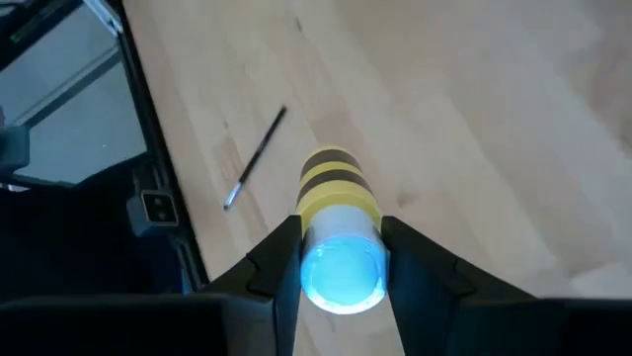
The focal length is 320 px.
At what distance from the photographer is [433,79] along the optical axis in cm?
33.1

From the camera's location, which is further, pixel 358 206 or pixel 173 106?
pixel 173 106

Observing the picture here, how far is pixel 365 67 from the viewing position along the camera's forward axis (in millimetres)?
357

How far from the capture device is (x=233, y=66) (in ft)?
1.370

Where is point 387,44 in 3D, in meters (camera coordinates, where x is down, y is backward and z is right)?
(-0.145, -0.353, 0.081)

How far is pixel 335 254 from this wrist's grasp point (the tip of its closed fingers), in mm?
22

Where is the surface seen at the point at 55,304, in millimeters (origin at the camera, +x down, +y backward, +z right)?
(14, -35, -28)

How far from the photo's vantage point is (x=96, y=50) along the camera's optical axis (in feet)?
1.693

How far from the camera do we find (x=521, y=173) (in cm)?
29.0

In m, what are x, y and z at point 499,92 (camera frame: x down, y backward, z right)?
(-0.081, -0.308, 0.179)

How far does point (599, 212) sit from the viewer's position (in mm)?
267

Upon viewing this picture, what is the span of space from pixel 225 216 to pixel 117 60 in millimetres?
325

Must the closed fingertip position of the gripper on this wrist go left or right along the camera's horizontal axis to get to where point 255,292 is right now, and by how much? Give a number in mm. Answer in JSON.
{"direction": "left", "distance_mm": 21}

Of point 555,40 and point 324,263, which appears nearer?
point 324,263

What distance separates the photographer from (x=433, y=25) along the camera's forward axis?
34.0cm

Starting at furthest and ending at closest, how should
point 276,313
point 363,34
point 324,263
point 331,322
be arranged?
point 363,34 → point 331,322 → point 324,263 → point 276,313

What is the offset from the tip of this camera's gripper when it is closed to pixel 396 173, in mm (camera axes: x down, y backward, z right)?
(-21, -218, 73)

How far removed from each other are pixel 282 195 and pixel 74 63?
0.455 metres

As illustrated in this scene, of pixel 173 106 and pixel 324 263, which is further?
pixel 173 106

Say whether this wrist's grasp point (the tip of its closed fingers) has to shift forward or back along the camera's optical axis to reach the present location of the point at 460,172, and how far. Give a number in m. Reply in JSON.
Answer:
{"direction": "forward", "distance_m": 0.198}

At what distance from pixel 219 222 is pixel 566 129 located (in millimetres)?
368

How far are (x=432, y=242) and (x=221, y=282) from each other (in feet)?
0.176

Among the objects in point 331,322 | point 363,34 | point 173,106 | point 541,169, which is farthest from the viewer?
point 173,106

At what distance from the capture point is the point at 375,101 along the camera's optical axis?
347 mm

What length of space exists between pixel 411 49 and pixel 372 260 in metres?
0.313

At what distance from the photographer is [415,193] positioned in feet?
1.043

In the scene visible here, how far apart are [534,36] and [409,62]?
117 millimetres
